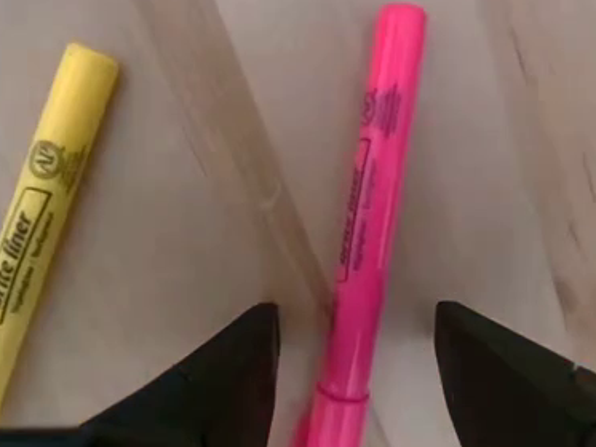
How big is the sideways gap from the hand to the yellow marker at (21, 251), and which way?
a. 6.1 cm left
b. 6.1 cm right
a. 6.1 cm left
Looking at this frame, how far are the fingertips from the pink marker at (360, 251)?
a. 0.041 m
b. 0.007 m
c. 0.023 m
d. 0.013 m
c. 0.023 m
